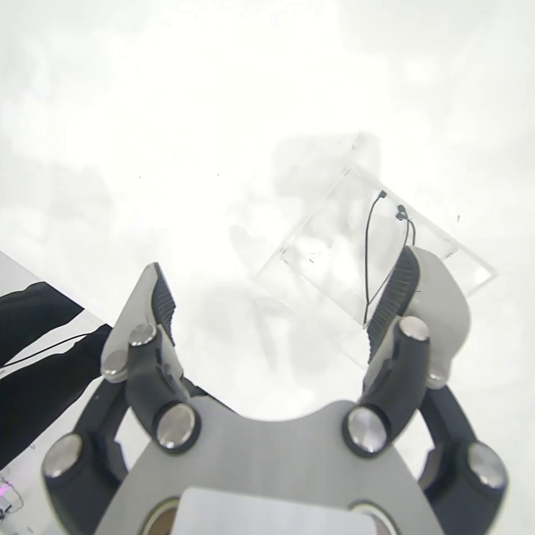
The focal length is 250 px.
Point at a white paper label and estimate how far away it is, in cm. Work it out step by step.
Location: (218, 527)
Opposite edges: (173, 526), (374, 526)
Size in pixels = 374 - 173 = 201 px
Actual size ≈ 3.6 cm
Depth = focal length * actual size / size in pixels = 250 * 3.6 / 201 = 4.5 cm
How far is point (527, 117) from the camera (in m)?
0.13
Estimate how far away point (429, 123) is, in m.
0.14
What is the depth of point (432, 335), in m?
0.07
